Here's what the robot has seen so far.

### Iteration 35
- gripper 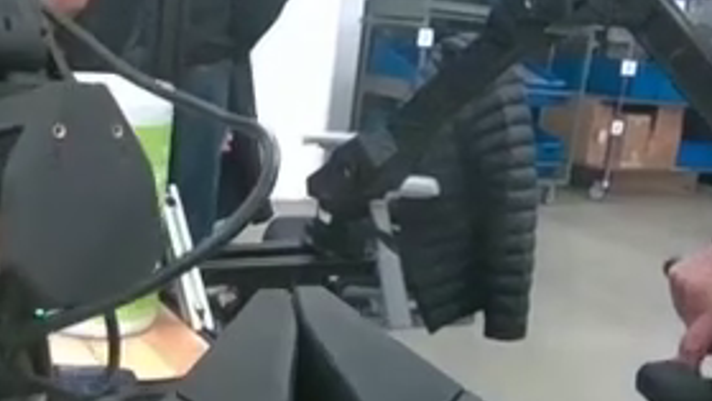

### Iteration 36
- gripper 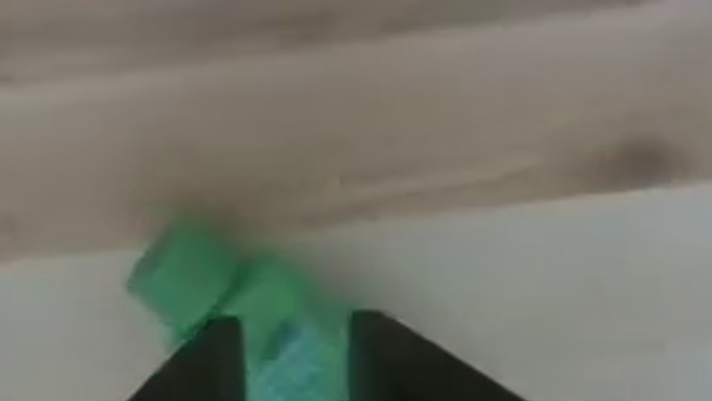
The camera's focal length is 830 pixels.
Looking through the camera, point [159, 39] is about 7 inches away.
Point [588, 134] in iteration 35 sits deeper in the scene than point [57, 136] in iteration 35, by 179 inches.
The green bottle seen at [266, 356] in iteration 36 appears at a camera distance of 8 inches.
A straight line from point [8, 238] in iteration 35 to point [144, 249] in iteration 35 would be 2 inches long.
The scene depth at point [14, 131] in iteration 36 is 7 inches.
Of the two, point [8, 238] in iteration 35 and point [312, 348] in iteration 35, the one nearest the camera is point [312, 348] in iteration 35.
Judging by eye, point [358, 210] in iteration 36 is 8 inches from the camera.
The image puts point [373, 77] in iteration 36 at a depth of 8 inches.
